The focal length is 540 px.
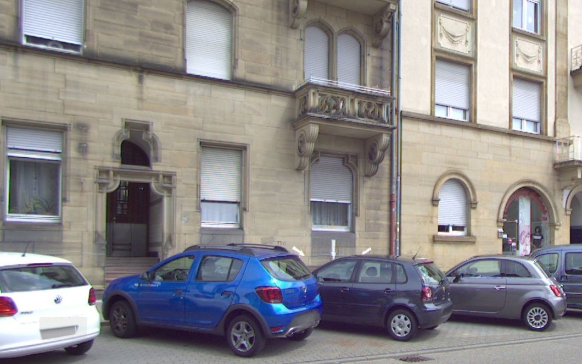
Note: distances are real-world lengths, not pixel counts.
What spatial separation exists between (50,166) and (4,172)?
41.0 inches

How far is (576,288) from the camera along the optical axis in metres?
12.0

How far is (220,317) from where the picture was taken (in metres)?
8.43

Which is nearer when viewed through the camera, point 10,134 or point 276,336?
point 276,336

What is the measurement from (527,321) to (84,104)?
11.0m

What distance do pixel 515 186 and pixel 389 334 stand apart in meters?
11.7

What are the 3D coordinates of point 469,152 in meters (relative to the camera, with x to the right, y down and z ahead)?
(6.08, -1.01, 17.98)

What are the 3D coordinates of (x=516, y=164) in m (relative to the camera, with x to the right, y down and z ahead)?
(8.12, -0.64, 18.76)

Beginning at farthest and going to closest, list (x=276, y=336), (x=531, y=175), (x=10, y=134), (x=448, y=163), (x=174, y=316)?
1. (x=531, y=175)
2. (x=448, y=163)
3. (x=10, y=134)
4. (x=276, y=336)
5. (x=174, y=316)

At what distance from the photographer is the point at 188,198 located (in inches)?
558

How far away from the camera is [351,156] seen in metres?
16.2

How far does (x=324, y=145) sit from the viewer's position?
52.1 feet

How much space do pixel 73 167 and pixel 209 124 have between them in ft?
10.9

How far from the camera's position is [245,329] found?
8.18 m

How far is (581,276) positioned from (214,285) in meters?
8.84

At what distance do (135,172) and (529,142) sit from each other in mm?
13578

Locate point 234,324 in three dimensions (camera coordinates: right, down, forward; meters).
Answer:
(-0.85, 2.09, 8.29)

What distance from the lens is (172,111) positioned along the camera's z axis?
14.3 m

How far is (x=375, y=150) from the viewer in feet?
51.3

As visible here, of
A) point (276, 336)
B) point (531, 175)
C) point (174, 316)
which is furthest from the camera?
point (531, 175)

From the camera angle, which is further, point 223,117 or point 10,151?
point 223,117

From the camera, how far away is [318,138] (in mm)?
15779

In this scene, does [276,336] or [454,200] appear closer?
[276,336]
